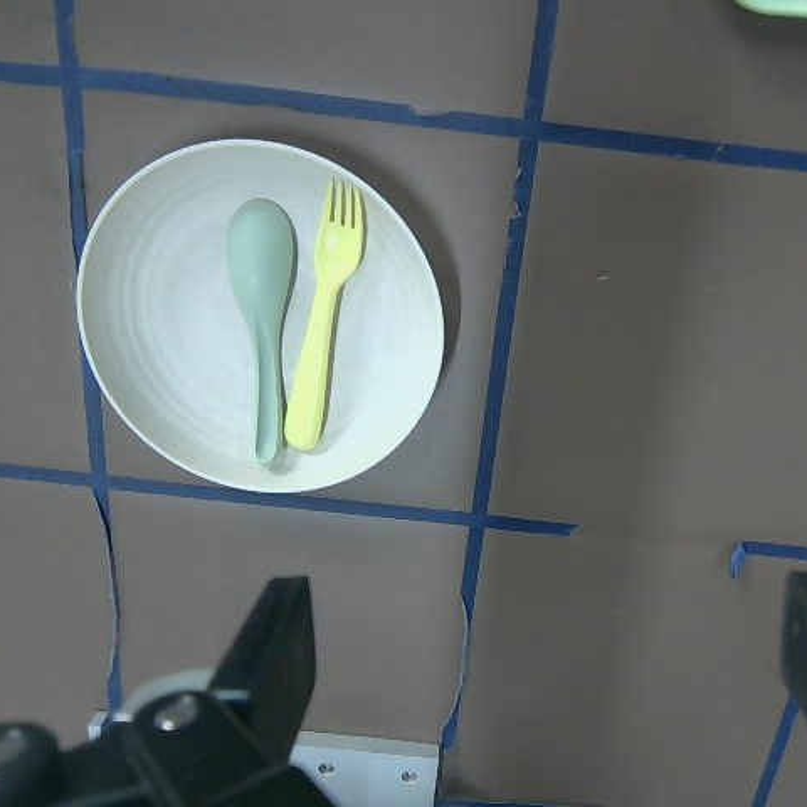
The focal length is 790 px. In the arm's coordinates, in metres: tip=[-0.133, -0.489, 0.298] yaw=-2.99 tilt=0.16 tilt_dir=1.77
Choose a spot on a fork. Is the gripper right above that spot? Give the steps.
Fork: pixel (338, 244)
Spot straight below the gripper: (515, 277)
Gap right in the image ~ -0.096 m
Gap up in the image ~ 0.022 m
Image right, in the arm's axes = (cos(yaw), sin(yaw)) = (cos(-2.99), sin(-2.99)) = (-0.989, -0.151)
Image up, in the arm's axes = (-sin(yaw), cos(yaw)) = (0.151, -0.989)
Move = gap right * image right + gap up * image up = -0.096 * (-0.989, -0.151) + 0.022 * (0.151, -0.989) = (0.098, -0.007) m
New position = tip + move = (-0.133, -0.489) + (0.098, -0.007) = (-0.035, -0.496) m
Length of the move = sqrt(0.098**2 + (-0.007)**2) = 0.098 m
Lined up (within 0.02 m)? 0.098 >= 0.02, so no
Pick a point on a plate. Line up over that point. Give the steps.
Plate: pixel (163, 332)
Spot straight below the gripper: (515, 277)
Gap right in the image ~ -0.202 m
Gap up in the image ~ -0.027 m
Image right, in the arm's axes = (cos(yaw), sin(yaw)) = (cos(-2.99), sin(-2.99)) = (-0.989, -0.151)
Image up, in the arm's axes = (-sin(yaw), cos(yaw)) = (0.151, -0.989)
Move = gap right * image right + gap up * image up = -0.202 * (-0.989, -0.151) + (-0.027) * (0.151, -0.989) = (0.196, 0.057) m
New position = tip + move = (-0.133, -0.489) + (0.196, 0.057) = (0.063, -0.432) m
Length of the move = sqrt(0.196**2 + 0.057**2) = 0.204 m
Lined up already (within 0.02 m)? 0.204 >= 0.02, so no
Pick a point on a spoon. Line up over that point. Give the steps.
Spoon: pixel (261, 253)
Spot straight below the gripper: (515, 277)
Gap right in the image ~ -0.137 m
Gap up in the image ~ 0.019 m
Image right, in the arm's axes = (cos(yaw), sin(yaw)) = (cos(-2.99), sin(-2.99)) = (-0.989, -0.151)
Image up, in the arm's axes = (-sin(yaw), cos(yaw)) = (0.151, -0.989)
Move = gap right * image right + gap up * image up = -0.137 * (-0.989, -0.151) + 0.019 * (0.151, -0.989) = (0.138, 0.002) m
New position = tip + move = (-0.133, -0.489) + (0.138, 0.002) = (0.005, -0.487) m
Length of the move = sqrt(0.138**2 + 0.002**2) = 0.138 m
Lined up already (within 0.02 m)? 0.138 >= 0.02, so no
